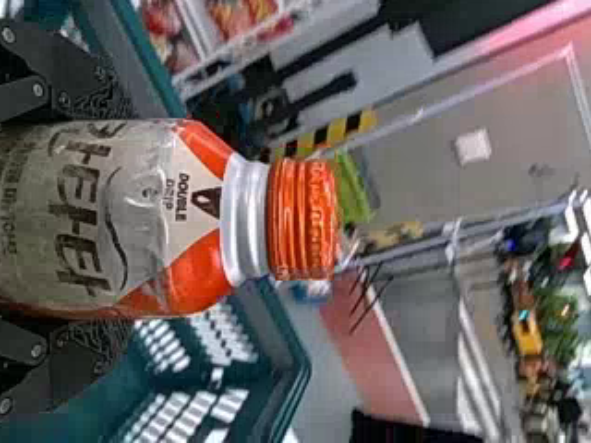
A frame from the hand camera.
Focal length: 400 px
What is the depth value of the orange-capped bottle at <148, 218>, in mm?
The orange-capped bottle at <148, 218> sits 113 millimetres from the camera.

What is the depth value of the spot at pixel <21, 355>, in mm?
The spot at pixel <21, 355> sits 111 millimetres from the camera.

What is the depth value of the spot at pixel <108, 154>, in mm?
The spot at pixel <108, 154> sits 119 millimetres from the camera.

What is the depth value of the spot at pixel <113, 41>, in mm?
The spot at pixel <113, 41> sits 337 millimetres from the camera.

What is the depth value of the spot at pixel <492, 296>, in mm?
The spot at pixel <492, 296> sits 4070 millimetres from the camera.

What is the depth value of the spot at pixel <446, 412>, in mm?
The spot at pixel <446, 412> sits 3926 millimetres from the camera.

